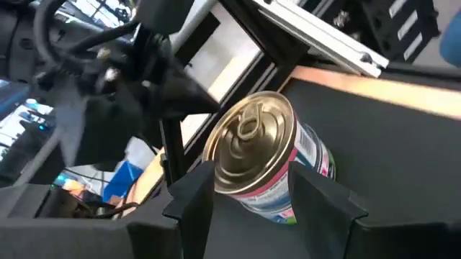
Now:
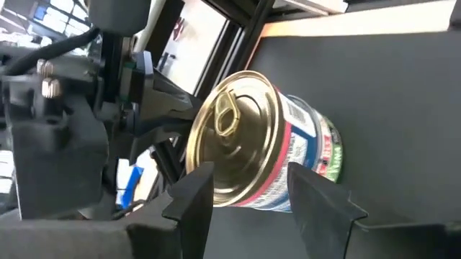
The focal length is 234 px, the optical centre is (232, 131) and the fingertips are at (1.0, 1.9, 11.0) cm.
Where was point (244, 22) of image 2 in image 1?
[278, 59]
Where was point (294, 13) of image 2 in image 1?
[328, 64]
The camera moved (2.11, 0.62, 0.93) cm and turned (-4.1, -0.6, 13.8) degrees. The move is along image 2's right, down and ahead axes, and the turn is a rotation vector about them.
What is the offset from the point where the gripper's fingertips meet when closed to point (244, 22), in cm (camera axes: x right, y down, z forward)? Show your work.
In image 1: (278, 59)
Lens distortion: small
With the camera's turn undone = (278, 59) rotated by (4.1, 0.6, -13.8) degrees = (261, 31)
Shift in x = 261 - 244 = 17 px
Pixels from centre = 261 - 232 = 29 px
Depth = (focal length * move right - pixels from centre * move ahead) / shift = (234 * 2.11 - 29 * 0.93) / 17 = (493.74 - 26.97) / 17 = 466.77 / 17 = 27.5 cm
Right of the camera = (x - centre x) * depth / focal length = (244 - 232) * 27.5 / 234 = 1.4 cm
Down from the camera = (y - centre y) * depth / focal length = (22 - 131) * 27.5 / 234 = -12.8 cm
From the fingertips = (right, down, depth) - fingertips = (1.4, -12.8, 27.5) - (1.0, 1.9, 11.0) = (0.4, -14.7, 16.5) cm
Is that point where the fingertips would close? no
